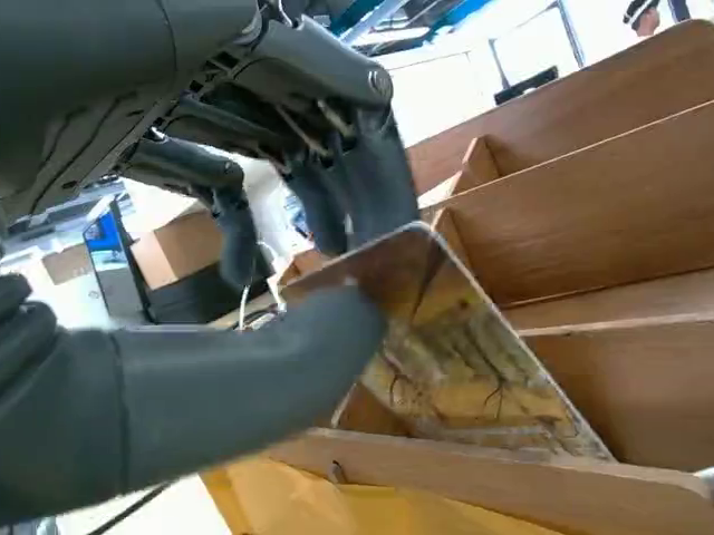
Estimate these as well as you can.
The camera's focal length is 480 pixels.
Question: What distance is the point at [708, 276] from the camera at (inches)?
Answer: roughly 6.5 inches

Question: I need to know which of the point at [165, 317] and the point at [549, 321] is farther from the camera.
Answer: the point at [165, 317]

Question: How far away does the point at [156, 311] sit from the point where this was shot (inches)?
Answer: roughly 47.2 inches

